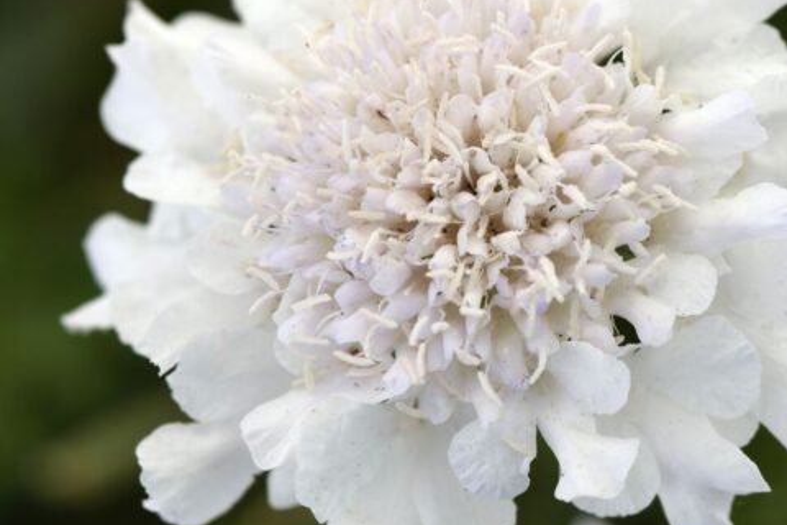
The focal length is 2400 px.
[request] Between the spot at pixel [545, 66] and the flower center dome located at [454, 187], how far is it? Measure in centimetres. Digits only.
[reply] 0.9
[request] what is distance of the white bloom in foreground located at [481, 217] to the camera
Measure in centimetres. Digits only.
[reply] 14.0
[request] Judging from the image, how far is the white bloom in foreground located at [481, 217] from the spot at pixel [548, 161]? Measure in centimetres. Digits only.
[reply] 0.5
